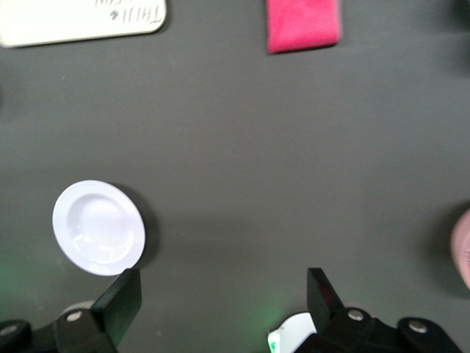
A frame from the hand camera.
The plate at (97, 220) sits 64.3 centimetres from the camera.
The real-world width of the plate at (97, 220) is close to 22.1 centimetres.
